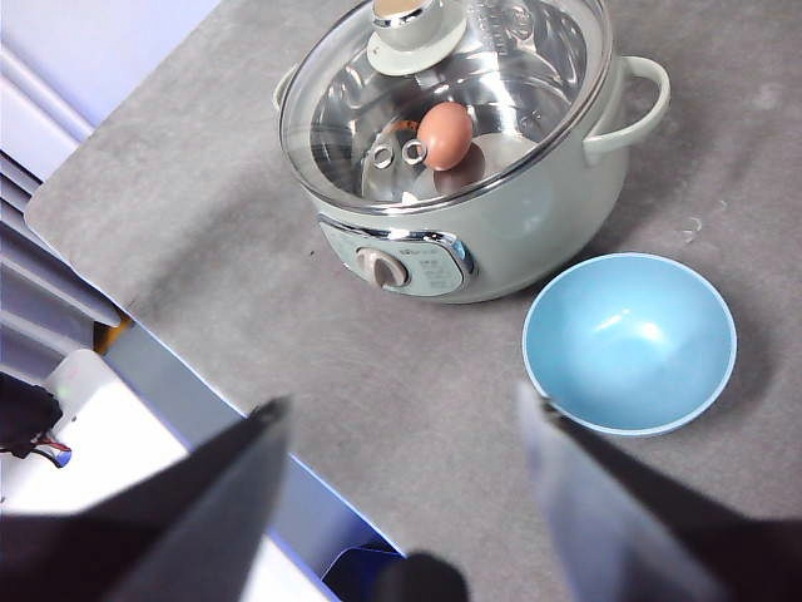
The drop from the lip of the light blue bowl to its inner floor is 0.047 metres.
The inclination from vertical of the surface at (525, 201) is 8 degrees.
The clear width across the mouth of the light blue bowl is 0.109 metres.
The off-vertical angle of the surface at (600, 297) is 30 degrees.
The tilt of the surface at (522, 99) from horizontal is 68 degrees.
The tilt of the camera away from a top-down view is 36 degrees.
